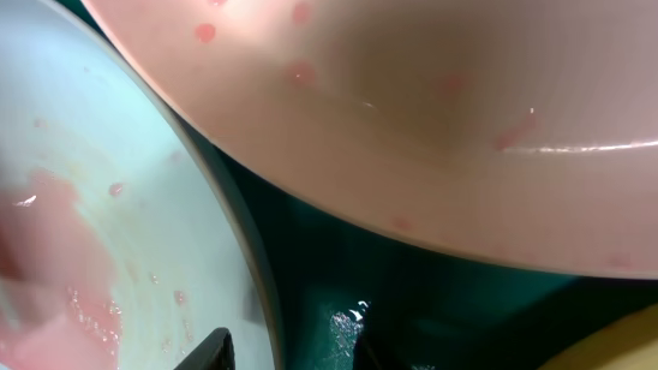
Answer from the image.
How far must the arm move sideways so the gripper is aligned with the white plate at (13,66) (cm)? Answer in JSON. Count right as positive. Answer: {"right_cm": -8.1}
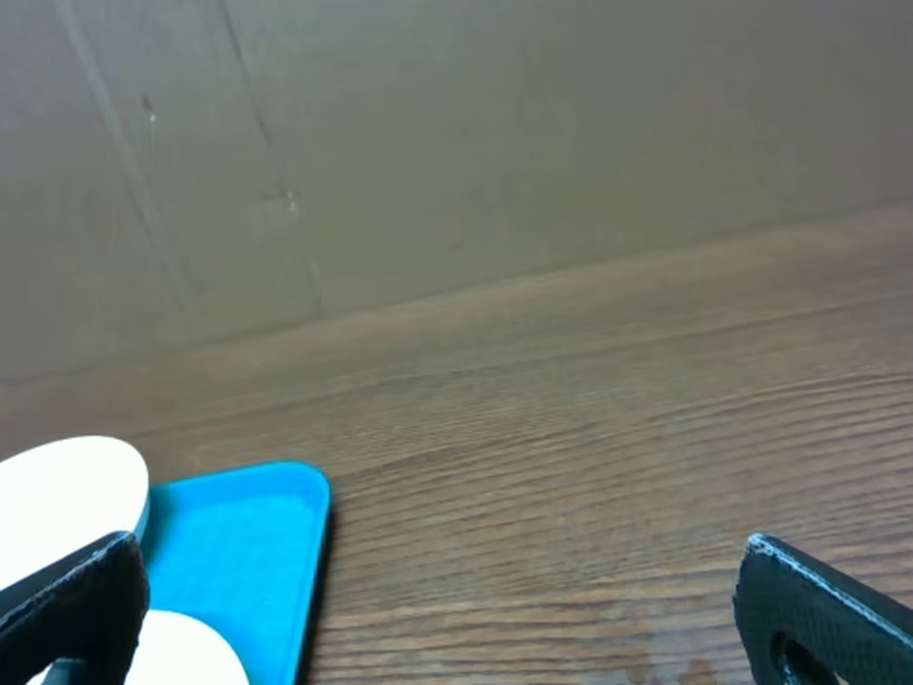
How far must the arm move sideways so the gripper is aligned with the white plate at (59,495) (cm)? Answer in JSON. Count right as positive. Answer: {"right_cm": -26.2}
